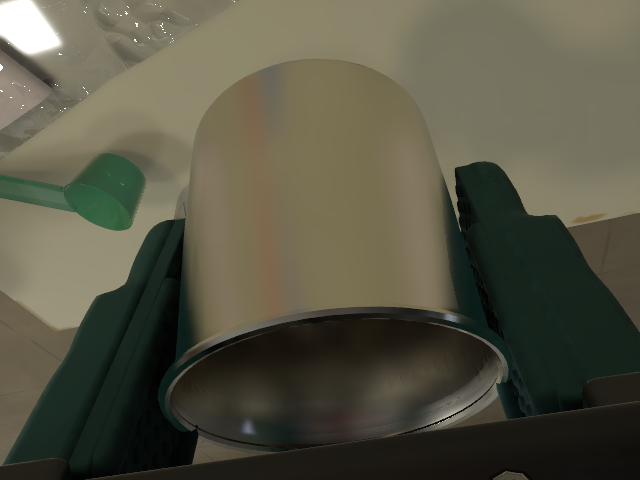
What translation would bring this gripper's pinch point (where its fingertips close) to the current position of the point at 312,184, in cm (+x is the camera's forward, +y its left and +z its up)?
(-4.8, 0.4, 1.0)

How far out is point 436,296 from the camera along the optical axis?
0.320ft

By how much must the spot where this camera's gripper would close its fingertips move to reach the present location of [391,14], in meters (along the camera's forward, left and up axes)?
(0.111, -0.028, 0.098)

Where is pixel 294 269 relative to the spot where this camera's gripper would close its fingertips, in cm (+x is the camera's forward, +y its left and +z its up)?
(-5.8, 0.6, -0.4)

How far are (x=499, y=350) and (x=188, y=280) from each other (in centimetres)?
5.6

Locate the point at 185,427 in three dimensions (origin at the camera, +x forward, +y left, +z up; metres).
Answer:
(0.118, 0.026, -0.036)

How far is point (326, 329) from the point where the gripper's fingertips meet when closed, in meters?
0.022

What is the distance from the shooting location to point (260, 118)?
11.9cm

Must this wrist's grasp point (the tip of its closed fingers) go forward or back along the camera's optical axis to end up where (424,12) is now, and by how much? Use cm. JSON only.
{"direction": "forward", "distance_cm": 11.2}

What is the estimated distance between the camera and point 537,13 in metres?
0.270

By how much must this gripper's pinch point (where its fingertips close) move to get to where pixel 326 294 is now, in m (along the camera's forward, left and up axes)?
(-0.061, 0.001, -0.008)

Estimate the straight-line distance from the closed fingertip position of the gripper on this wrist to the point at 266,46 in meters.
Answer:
0.150

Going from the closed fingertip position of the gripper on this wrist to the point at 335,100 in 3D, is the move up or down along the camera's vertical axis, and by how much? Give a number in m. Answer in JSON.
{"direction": "up", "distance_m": 0.027}

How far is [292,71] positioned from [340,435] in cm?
8.1

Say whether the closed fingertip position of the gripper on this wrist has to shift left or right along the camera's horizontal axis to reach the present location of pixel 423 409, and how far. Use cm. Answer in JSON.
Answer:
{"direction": "right", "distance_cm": 2.0}

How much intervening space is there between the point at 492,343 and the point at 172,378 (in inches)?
2.05

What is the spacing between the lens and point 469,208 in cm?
12.8

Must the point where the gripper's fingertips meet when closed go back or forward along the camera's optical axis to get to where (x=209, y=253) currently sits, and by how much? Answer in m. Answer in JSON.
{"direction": "back", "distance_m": 0.046}

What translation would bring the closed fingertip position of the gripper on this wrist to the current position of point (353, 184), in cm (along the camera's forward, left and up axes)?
(-4.7, -0.3, 1.0)

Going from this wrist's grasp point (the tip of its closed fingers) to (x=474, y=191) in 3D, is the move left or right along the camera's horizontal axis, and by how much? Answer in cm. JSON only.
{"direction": "right", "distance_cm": 3.0}
